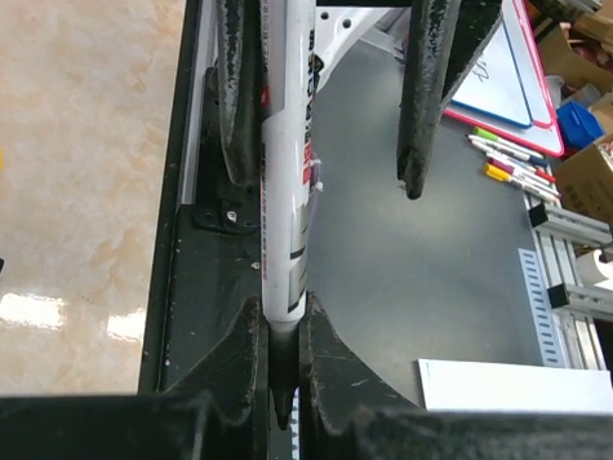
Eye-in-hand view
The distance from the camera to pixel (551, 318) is 67.5 cm.
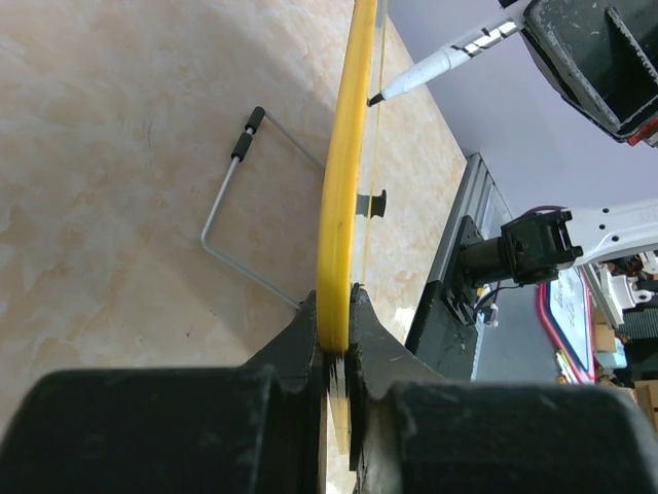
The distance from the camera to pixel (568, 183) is 75.0 cm.
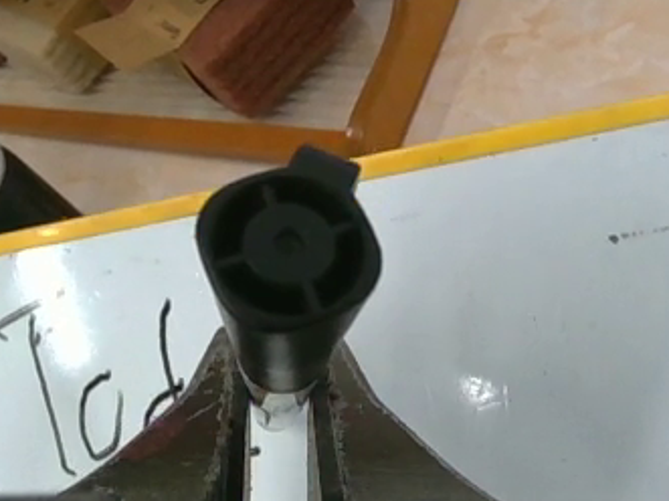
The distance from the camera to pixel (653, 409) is 17.9 cm.
